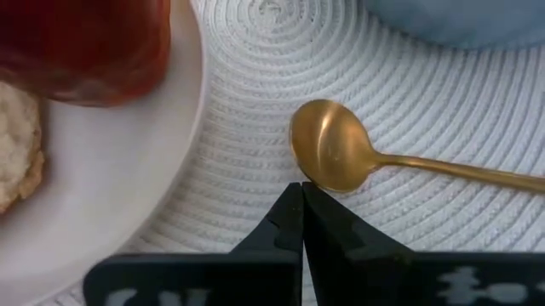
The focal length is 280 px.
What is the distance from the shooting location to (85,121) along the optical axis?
0.131m

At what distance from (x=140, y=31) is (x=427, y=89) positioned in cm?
12.2

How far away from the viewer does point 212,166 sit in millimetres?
125

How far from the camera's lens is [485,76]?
0.414ft

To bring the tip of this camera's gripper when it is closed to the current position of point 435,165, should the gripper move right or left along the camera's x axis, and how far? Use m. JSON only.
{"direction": "right", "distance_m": 0.059}

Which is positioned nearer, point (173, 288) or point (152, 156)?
point (173, 288)

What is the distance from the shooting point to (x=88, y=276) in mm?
34

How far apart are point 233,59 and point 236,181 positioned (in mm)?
61

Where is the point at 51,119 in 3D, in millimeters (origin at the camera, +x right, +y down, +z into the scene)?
(-105, -15, 131)

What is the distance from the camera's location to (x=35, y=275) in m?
0.111

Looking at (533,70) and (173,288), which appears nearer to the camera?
(173,288)

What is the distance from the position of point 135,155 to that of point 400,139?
119 mm

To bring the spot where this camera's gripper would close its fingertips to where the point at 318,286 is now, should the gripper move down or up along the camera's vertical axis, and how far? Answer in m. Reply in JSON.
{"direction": "down", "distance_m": 0.021}

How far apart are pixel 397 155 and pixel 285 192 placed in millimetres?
58

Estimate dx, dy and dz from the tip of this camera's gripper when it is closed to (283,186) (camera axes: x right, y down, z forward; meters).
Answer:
(-0.005, -0.003, 0.011)

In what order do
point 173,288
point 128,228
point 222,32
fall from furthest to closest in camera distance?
point 222,32, point 128,228, point 173,288

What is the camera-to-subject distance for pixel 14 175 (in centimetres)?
11.4

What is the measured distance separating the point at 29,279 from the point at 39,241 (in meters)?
0.015

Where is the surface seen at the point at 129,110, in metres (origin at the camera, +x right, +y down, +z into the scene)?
(-0.068, -0.020, 0.130)

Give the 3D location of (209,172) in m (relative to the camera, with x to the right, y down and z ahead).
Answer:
(-0.028, 0.009, 0.124)

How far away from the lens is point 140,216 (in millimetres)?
115

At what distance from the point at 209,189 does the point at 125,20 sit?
0.233 ft

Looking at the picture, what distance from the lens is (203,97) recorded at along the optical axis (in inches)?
4.92

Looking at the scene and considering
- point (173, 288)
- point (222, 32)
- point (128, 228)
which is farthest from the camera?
point (222, 32)

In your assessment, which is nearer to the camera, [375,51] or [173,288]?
[173,288]

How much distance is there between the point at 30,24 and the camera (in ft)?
0.225

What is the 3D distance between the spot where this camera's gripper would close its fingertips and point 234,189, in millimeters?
29
